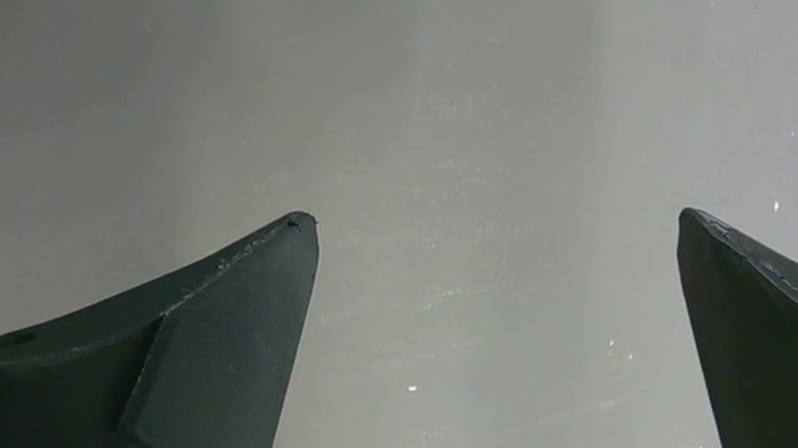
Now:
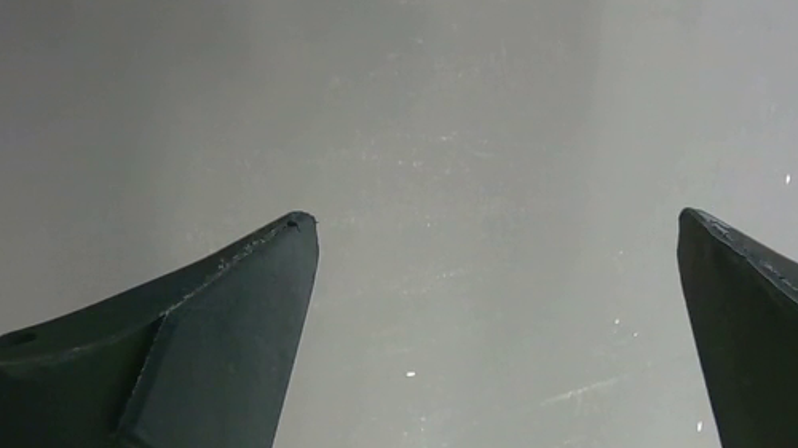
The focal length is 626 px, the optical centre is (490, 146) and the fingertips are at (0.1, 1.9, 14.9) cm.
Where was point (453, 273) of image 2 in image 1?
[453, 292]
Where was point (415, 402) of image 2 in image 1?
[417, 416]
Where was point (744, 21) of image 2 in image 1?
[728, 57]
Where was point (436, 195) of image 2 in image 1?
[435, 217]
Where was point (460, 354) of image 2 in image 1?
[460, 371]
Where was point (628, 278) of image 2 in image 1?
[628, 300]
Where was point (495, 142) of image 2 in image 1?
[492, 169]
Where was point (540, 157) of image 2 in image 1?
[536, 184]
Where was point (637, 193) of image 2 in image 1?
[635, 220]
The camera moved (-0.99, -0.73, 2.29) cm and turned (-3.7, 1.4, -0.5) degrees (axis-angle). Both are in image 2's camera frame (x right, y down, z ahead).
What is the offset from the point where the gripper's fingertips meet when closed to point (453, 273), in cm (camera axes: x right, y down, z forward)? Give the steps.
In image 1: (453, 292)
Lens distortion: small
Corrected for the turn = (453, 292) rotated by (3.7, -1.4, 0.5) degrees = (437, 250)
Shift in y = 250 − 273 = -23 px
Pixels from centre = 250 − 146 = 104 px
Depth = (focal length × move down − pixels from centre × move ahead) ÷ shift = (626 × (-0.73) − 104 × 2.29) ÷ (-23) = (-456.98 − 238.16) ÷ (-23) = -695.14 ÷ (-23) = 30.2 cm
Right of the camera = (x − centre x) × depth ÷ focal length = (453 − 490) × 30.2 ÷ 626 = -1.8 cm
Down from the camera = (y − centre y) × depth ÷ focal length = (273 − 146) × 30.2 ÷ 626 = 6.1 cm
From the fingertips = (right, down, depth) − fingertips = (-1.8, 6.1, 30.2) − (0.1, 1.9, 14.9) = (-1.9, 4.2, 15.3) cm
Between the fingers? no
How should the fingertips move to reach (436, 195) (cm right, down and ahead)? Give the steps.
In image 1: (435, 217)
Lens distortion: small
Corrected for the turn = (435, 217) rotated by (3.7, -1.4, 0.5) degrees = (419, 176)
Shift in y = 176 − 195 = -19 px
Pixels from centre = 176 − 146 = 30 px
Depth = (focal length × move down − pixels from centre × move ahead) ÷ shift = (626 × (-0.73) − 30 × 2.29) ÷ (-19) = (-456.98 − 68.7) ÷ (-19) = -525.68 ÷ (-19) = 27.7 cm
Right of the camera = (x − centre x) × depth ÷ focal length = (436 − 490) × 27.7 ÷ 626 = -2.4 cm
Down from the camera = (y − centre y) × depth ÷ focal length = (195 − 146) × 27.7 ÷ 626 = 2.2 cm
From the fingertips = (right, down, depth) − fingertips = (-2.4, 2.2, 27.7) − (0.1, 1.9, 14.9) = (-2.5, 0.3, 12.8) cm
Between the fingers? no
